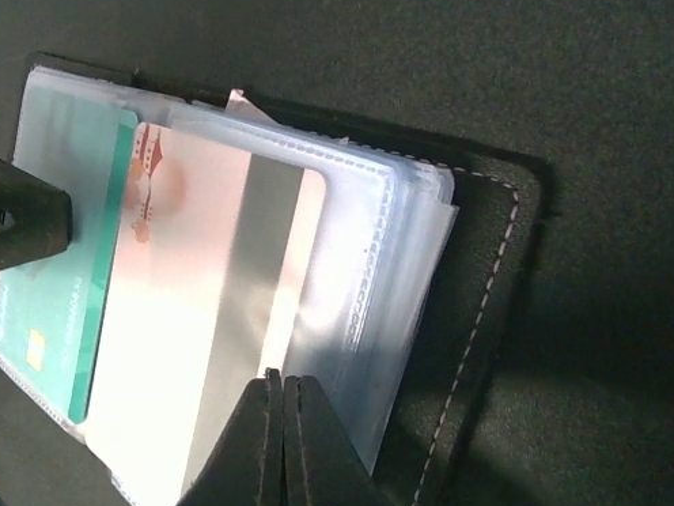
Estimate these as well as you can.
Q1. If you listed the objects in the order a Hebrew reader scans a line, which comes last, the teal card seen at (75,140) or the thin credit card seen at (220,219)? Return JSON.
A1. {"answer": "the teal card"}

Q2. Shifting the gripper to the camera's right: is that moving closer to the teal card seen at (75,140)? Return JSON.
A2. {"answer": "no"}

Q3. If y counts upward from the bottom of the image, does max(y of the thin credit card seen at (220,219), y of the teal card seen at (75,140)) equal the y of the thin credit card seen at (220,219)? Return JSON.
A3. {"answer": "no"}

